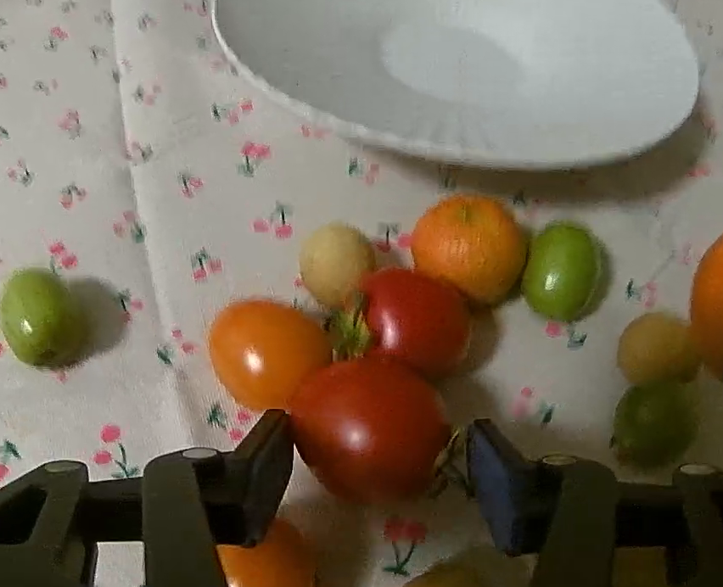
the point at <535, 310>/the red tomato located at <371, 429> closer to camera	the red tomato located at <371, 429>
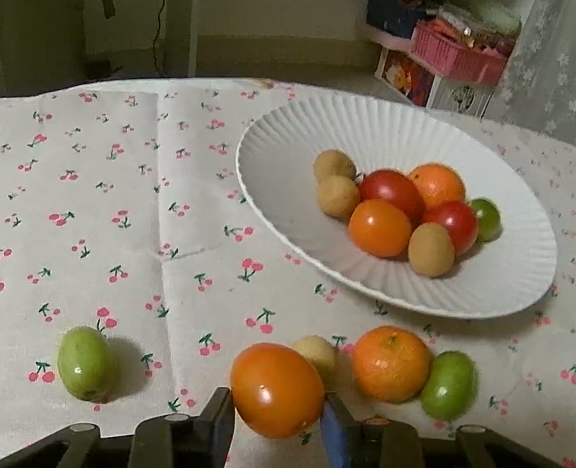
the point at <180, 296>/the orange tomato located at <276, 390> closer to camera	the orange tomato located at <276, 390>
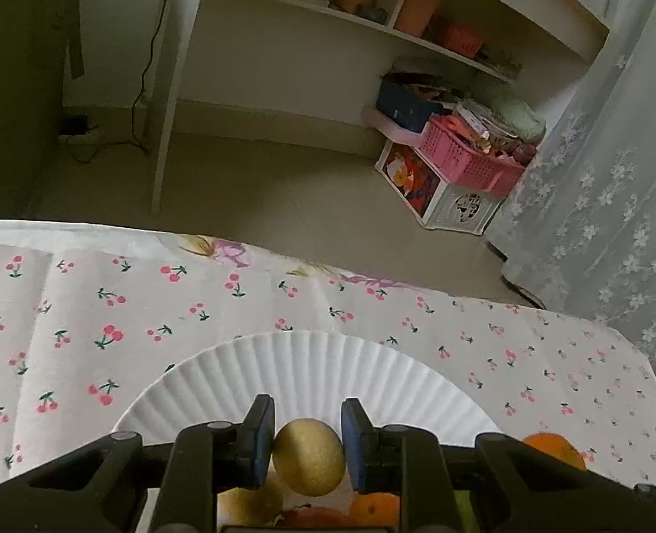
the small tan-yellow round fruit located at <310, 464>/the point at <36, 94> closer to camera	the small tan-yellow round fruit located at <310, 464>
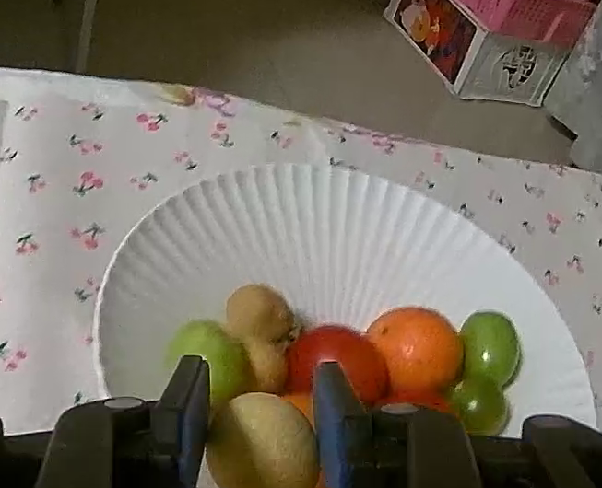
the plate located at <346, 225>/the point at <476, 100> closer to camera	the plate located at <346, 225>
